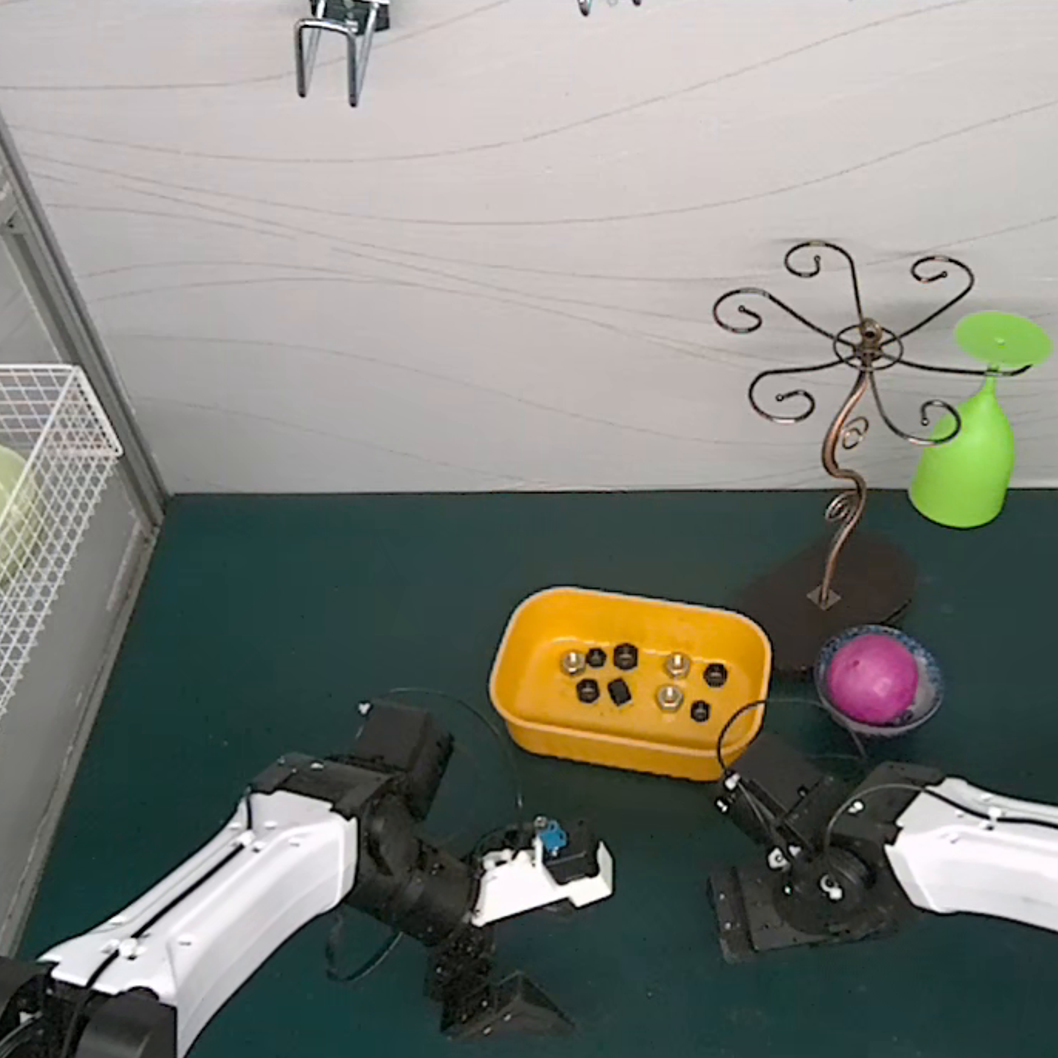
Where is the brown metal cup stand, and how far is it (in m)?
(870, 352), 0.904 m
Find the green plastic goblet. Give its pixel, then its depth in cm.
(958, 480), 95.7 cm
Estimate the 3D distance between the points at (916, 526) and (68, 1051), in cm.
75.9
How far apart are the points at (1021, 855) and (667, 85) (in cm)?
65.6
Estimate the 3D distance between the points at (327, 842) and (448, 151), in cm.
61.8
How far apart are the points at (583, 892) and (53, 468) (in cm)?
44.2
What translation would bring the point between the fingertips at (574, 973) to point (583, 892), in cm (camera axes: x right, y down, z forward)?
1.1, -7.8, -7.7
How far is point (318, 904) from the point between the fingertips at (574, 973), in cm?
25.6
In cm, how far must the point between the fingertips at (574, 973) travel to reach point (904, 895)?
27.0
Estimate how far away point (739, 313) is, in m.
0.921
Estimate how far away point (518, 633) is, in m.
1.056
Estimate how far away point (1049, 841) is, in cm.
58.3
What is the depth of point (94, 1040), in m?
0.435
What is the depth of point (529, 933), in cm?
72.1
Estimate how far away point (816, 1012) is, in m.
0.885
